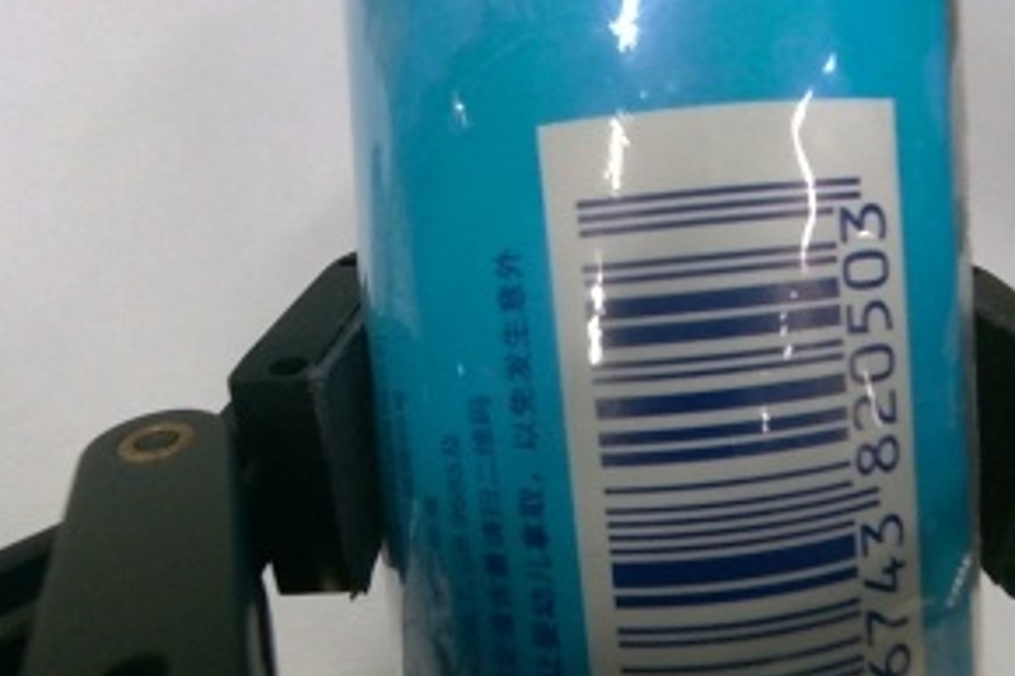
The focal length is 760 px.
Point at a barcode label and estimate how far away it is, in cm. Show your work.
Position in the image: (726, 422)
Edge pixels: (569, 436), (911, 413)
Apparent span = sqrt((911 - 569)**2 + (436 - 413)**2) = 343 px
Physical span ~ 2.9 cm
Distance = focal length * physical span / apparent span = 760 * 2.9 / 343 = 6.4 cm
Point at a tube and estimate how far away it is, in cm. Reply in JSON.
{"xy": [456, 246], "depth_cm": 6.4}
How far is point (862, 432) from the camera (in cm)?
6.3
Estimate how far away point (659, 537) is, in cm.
6.1
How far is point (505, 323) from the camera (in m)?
0.06
